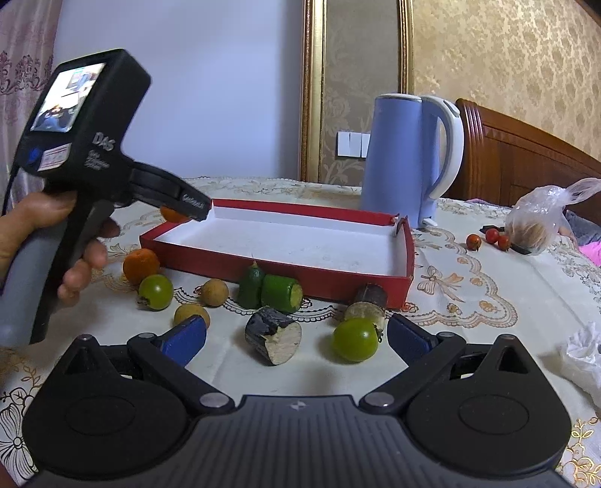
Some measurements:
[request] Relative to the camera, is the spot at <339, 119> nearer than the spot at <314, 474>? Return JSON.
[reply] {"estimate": false}
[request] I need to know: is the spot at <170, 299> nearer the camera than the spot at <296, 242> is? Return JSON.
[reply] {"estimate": true}
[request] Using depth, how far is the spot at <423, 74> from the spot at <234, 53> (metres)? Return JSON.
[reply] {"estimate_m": 0.744}
